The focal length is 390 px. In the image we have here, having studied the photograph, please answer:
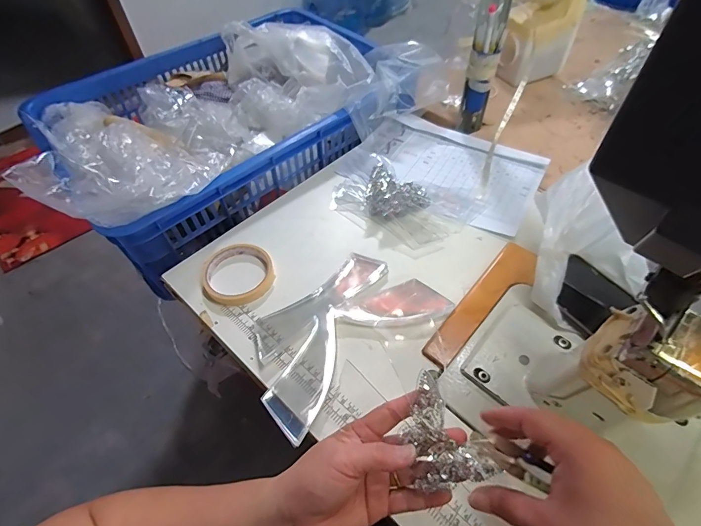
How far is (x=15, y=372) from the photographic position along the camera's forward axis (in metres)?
1.199

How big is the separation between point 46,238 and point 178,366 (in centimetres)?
85.2

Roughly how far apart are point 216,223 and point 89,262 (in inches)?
45.14

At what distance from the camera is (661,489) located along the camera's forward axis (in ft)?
1.130

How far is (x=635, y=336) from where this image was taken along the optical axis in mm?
254

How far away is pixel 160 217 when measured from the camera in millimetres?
503

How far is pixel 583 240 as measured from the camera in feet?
1.482

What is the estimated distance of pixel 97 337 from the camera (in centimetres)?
125.7

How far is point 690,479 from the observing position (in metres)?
0.346

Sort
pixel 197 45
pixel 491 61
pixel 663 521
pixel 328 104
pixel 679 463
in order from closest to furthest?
pixel 663 521
pixel 679 463
pixel 491 61
pixel 328 104
pixel 197 45

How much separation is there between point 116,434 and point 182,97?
1010 millimetres

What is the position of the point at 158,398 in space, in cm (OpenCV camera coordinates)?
(-58.1, 40.9, 117.0)

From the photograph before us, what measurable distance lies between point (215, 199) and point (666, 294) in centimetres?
51.1

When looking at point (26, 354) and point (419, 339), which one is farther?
point (26, 354)

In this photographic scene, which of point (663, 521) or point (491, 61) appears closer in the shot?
point (663, 521)

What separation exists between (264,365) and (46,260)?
1490 millimetres

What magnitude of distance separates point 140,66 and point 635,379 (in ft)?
2.887

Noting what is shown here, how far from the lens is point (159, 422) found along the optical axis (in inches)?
44.76

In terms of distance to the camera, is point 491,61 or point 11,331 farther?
point 11,331

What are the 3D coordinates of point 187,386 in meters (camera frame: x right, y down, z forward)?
(-0.497, 0.378, 1.181)

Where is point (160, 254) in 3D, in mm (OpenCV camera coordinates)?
(-271, -12, 552)

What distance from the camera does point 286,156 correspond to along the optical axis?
1.978 feet

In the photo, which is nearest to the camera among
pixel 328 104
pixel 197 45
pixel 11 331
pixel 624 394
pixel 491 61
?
pixel 624 394
